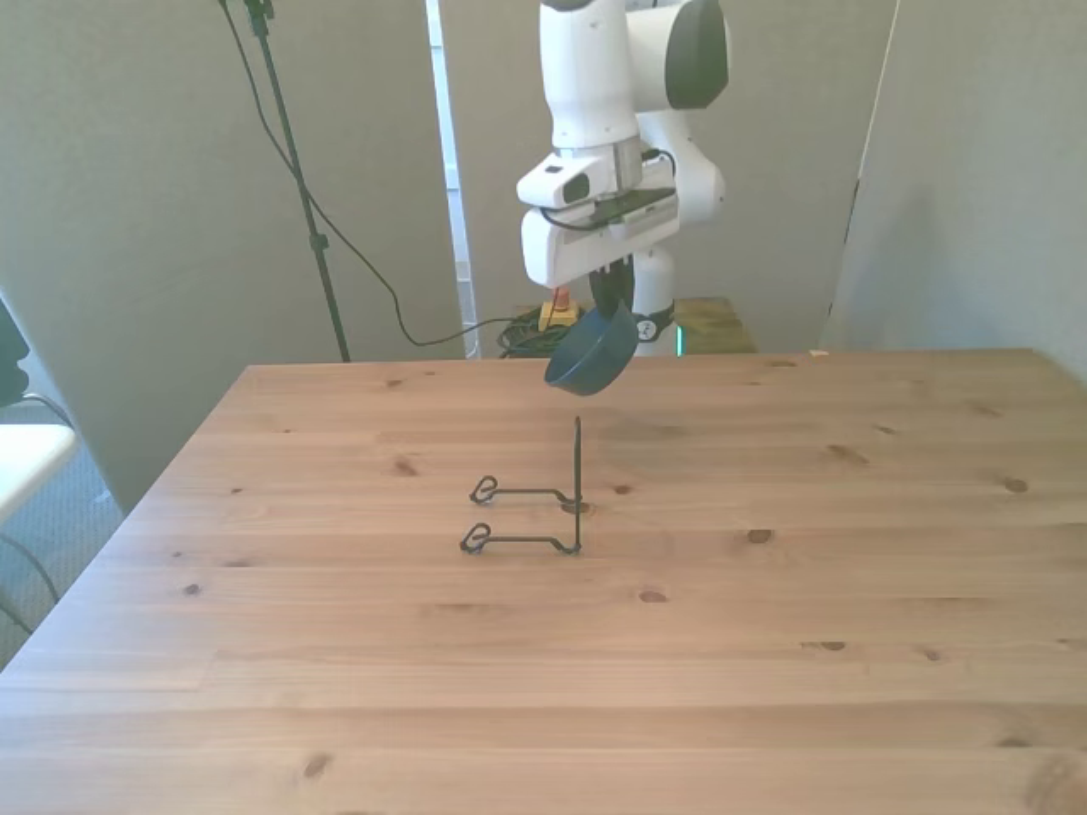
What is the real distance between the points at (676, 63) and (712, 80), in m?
0.041
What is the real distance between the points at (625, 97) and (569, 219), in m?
0.122
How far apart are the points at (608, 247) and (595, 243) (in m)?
0.020
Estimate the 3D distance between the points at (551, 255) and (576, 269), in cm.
4.2
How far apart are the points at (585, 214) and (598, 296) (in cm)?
10.7
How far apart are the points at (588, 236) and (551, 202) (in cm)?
6.9
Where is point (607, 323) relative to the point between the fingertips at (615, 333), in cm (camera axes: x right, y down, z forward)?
-1.1, -1.0, -1.2
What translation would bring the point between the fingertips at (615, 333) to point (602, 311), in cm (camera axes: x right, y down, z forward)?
-1.8, -2.3, -1.9
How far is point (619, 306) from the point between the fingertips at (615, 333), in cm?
3.9
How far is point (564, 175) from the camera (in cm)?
63.3
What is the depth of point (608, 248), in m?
0.705
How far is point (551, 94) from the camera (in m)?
0.624
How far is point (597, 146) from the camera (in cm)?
63.1
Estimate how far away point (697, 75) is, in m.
0.647
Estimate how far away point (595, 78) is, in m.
0.600
